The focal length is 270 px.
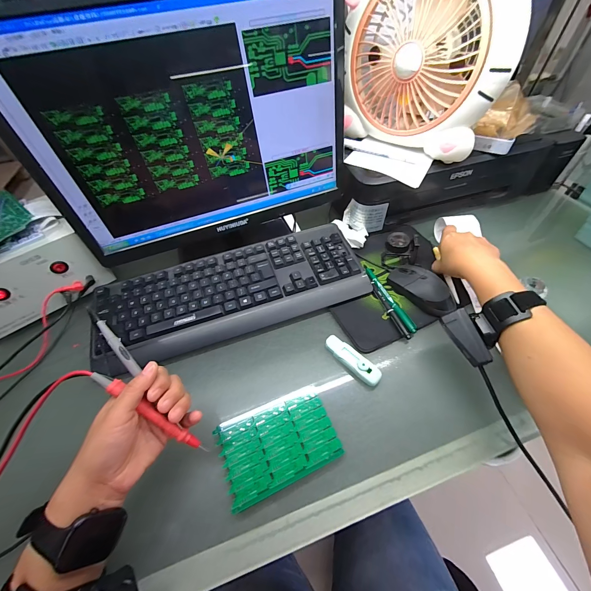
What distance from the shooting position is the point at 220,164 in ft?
1.345

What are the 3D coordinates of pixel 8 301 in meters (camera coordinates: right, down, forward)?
(-0.435, 0.010, 0.408)

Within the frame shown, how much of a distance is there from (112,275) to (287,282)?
33.3 centimetres

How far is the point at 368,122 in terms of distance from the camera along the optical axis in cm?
50.1

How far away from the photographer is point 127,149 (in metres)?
0.359

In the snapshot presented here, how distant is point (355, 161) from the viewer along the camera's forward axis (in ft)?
1.583

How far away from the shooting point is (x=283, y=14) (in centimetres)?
33.2

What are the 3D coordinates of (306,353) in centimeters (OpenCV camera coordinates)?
(1.6, 8.7, 40.1)

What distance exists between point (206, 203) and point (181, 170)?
0.445m

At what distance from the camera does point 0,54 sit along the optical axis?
0.274 m

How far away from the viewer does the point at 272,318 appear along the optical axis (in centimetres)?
43.4

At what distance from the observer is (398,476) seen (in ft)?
1.006

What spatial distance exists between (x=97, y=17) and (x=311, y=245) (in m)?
0.368

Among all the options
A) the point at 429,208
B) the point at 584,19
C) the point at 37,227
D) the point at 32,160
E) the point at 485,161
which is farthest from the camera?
the point at 584,19

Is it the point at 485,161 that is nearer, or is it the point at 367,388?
the point at 367,388

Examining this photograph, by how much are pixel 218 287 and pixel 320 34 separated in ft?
1.236

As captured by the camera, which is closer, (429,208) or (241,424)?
(241,424)

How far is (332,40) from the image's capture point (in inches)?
14.34

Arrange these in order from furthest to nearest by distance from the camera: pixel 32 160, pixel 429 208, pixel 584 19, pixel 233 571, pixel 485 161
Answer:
1. pixel 584 19
2. pixel 429 208
3. pixel 485 161
4. pixel 32 160
5. pixel 233 571

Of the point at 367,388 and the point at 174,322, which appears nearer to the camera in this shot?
the point at 367,388

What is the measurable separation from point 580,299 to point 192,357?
0.677 m

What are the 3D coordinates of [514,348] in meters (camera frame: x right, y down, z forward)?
(0.235, 0.056, 0.289)

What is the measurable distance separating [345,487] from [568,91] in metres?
1.964
